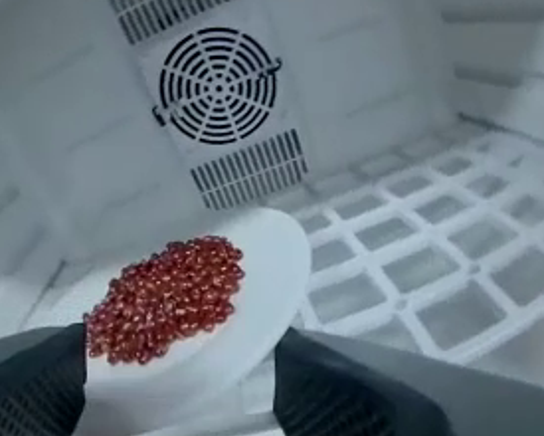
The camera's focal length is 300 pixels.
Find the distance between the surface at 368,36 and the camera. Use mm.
203
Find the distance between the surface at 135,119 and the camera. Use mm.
190
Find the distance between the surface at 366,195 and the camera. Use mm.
189
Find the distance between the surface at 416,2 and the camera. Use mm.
190
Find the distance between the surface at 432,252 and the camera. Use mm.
132
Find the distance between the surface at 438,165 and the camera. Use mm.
193
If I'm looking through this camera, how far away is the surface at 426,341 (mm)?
103
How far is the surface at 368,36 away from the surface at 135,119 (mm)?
183
